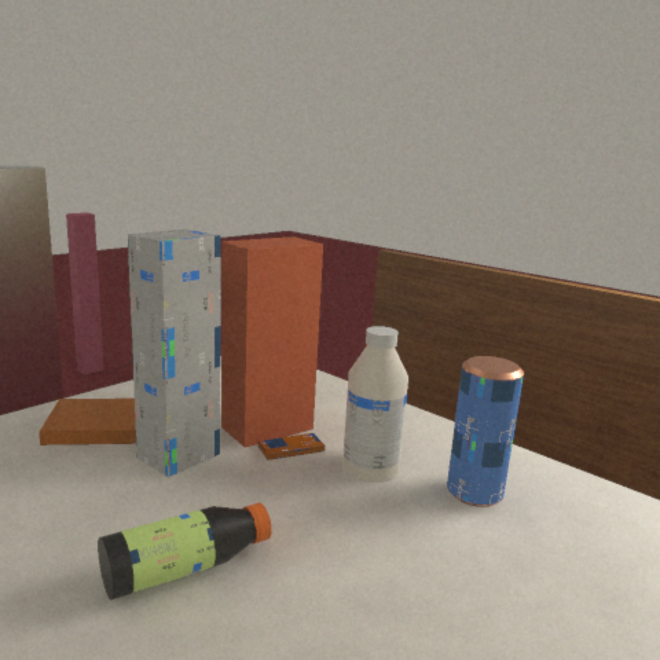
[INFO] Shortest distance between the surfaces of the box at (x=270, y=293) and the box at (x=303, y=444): 5 millimeters
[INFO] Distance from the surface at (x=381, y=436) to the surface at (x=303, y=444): 102 millimeters
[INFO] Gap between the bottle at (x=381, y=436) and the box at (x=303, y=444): 26 millimeters
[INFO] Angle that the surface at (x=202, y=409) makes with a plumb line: 0°
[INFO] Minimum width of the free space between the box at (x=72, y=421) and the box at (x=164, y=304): 19 millimeters
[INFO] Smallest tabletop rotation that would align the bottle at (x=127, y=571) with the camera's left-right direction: 33°
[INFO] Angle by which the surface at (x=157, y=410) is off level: 90°
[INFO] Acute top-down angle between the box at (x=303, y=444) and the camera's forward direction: 64°
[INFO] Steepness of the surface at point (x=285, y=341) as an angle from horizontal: 90°
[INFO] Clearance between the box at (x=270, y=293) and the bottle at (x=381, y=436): 71 millimeters
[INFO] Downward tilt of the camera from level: 17°
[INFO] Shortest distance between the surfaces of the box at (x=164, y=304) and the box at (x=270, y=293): 30 millimeters
